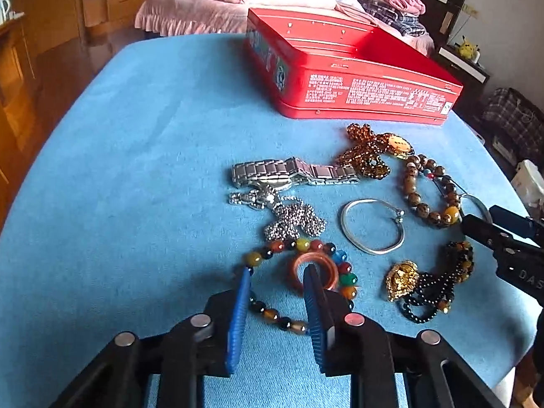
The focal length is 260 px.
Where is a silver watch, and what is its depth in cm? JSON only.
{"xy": [279, 173], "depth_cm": 17.5}
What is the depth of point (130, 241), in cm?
13.6
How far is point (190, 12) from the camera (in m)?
1.01
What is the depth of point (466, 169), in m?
0.24
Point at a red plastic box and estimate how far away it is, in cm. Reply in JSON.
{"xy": [325, 67], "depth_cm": 19.0}
